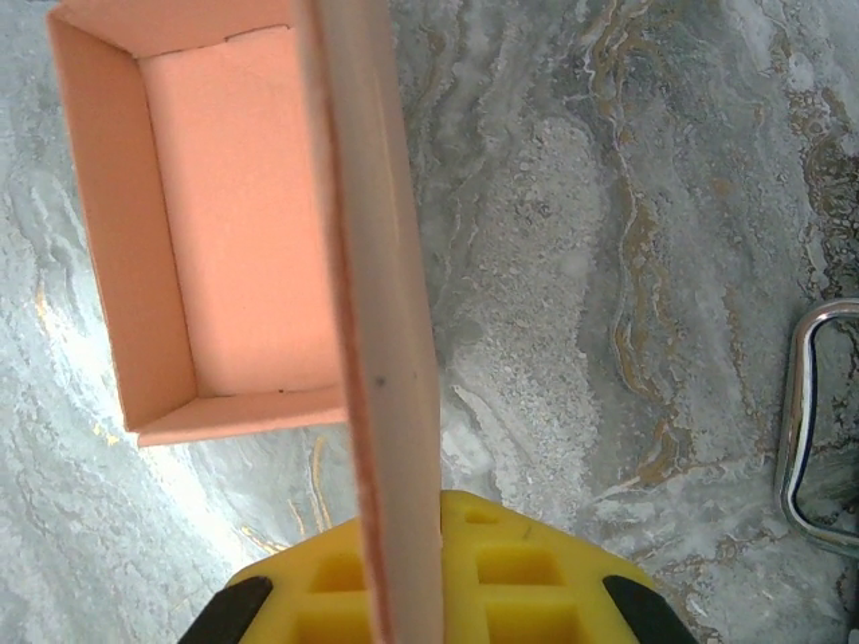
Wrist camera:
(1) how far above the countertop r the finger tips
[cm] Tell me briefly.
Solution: I'd estimate 13.0 cm.
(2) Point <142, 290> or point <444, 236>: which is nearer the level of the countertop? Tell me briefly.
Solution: It's point <444, 236>.
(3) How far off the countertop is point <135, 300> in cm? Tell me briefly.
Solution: Its height is 2.8 cm.
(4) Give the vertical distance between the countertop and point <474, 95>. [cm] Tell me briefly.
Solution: Its height is 0.0 cm.
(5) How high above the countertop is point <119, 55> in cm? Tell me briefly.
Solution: It's 2.5 cm up.
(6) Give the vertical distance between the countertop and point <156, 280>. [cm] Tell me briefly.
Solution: It's 1.8 cm up.
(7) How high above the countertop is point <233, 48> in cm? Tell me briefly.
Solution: It's 1.9 cm up.
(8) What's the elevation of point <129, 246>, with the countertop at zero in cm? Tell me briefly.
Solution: It's 2.8 cm up.
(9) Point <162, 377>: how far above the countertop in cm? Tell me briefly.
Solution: Its height is 2.1 cm.
